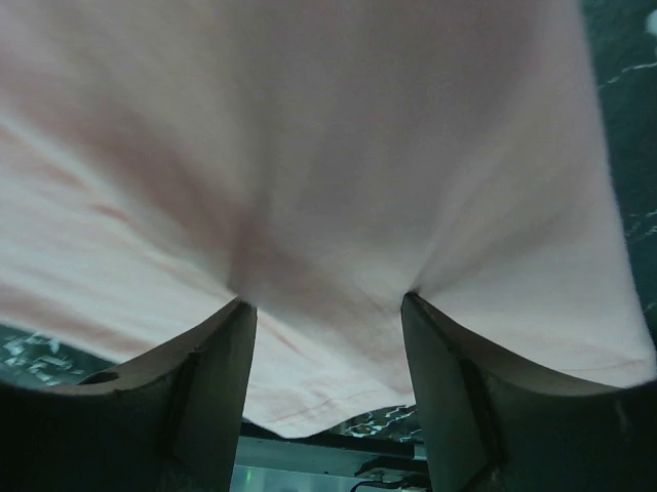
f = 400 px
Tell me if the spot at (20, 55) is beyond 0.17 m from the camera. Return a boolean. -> False
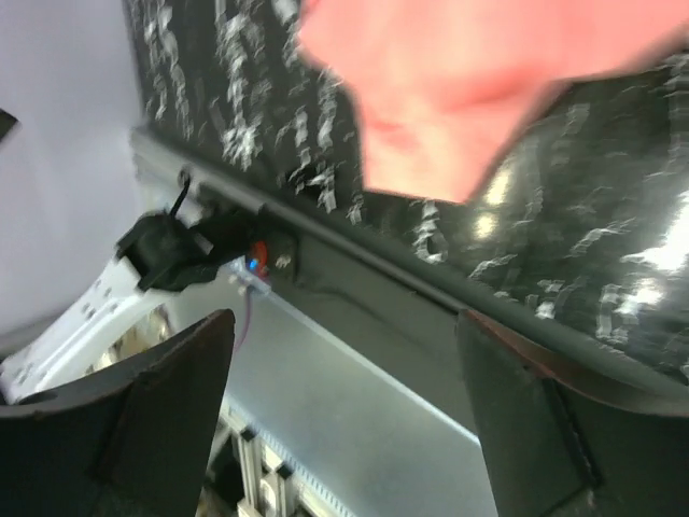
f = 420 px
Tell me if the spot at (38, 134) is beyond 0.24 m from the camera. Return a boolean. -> True
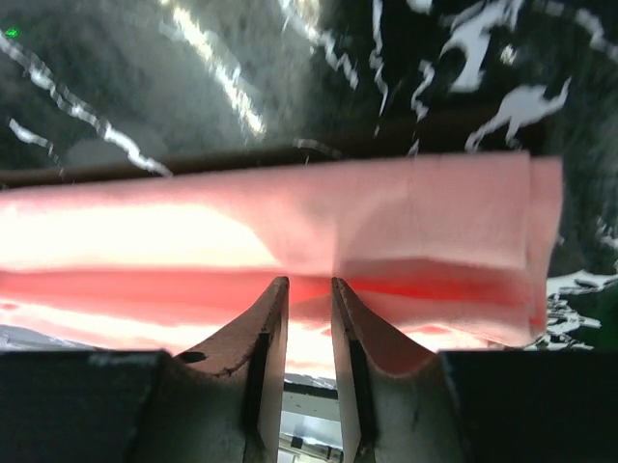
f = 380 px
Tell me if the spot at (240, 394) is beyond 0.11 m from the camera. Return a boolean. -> False
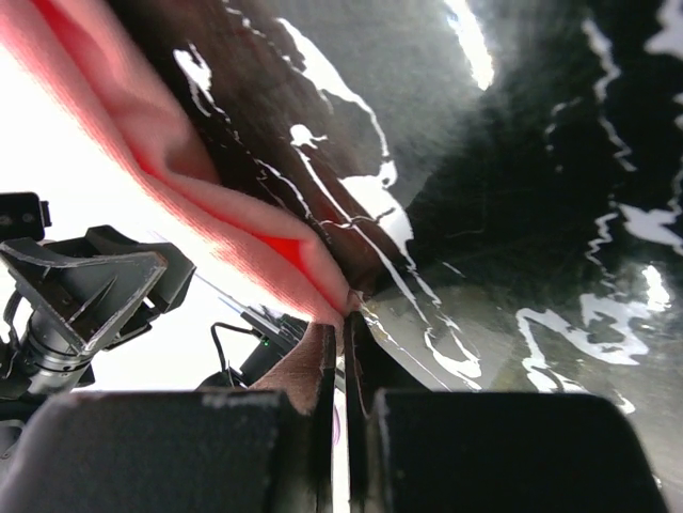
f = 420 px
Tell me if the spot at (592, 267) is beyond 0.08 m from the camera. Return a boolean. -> False
